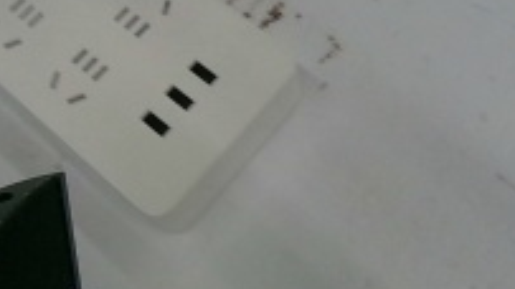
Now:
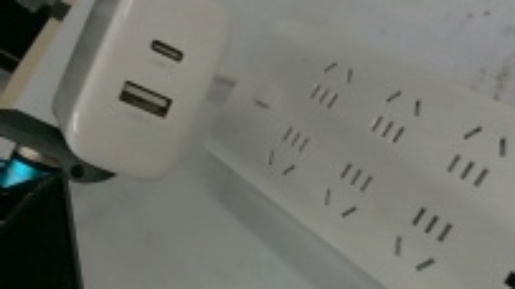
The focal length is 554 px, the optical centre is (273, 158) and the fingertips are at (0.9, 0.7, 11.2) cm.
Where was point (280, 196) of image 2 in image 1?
out of view
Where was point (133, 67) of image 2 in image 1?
out of view
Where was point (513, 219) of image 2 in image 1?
[161, 68]
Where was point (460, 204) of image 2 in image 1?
[119, 50]
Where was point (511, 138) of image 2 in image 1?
[175, 1]
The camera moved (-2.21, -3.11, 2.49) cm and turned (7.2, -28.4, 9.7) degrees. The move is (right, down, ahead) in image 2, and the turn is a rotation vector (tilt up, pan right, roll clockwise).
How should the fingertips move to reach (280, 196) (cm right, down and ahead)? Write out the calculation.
Match in image 1: out of view, so can't triangulate
Estimated depth: about 26.3 cm
Right of the camera = (x - centre x) * depth / focal length = (280 - 273) * 26.3 / 554 = 0.3 cm
Down from the camera = (y - centre y) * depth / focal length = (196 - 158) * 26.3 / 554 = 1.8 cm
From the fingertips = (right, down, depth) - fingertips = (0.3, 1.8, 26.3) - (0.9, 0.7, 11.2) = (-0.6, 1.1, 15.1) cm
Between the fingers? no
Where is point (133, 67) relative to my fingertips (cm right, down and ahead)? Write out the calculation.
Match in image 1: out of view, so can't triangulate
Estimated depth: about 13.9 cm
Right of the camera = (x - centre x) * depth / focal length = (133 - 273) * 13.9 / 554 = -3.5 cm
Down from the camera = (y - centre y) * depth / focal length = (67 - 158) * 13.9 / 554 = -2.3 cm
From the fingertips = (right, down, depth) - fingertips = (-3.5, -2.3, 13.9) - (0.9, 0.7, 11.2) = (-4.4, -3.0, 2.7) cm
Between the fingers? no
